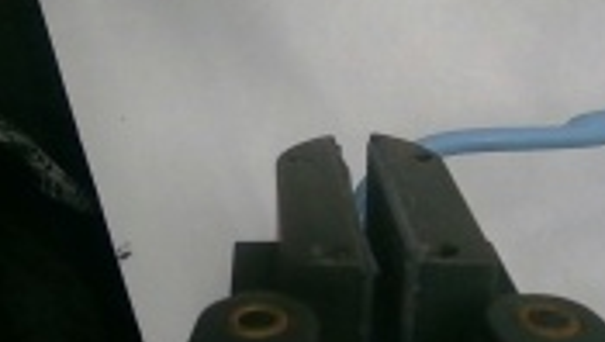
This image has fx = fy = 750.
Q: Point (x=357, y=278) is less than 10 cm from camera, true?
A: Yes.
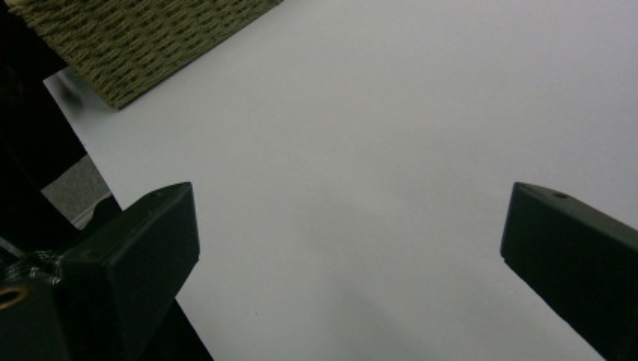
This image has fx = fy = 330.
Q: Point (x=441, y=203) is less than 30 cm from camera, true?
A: Yes.
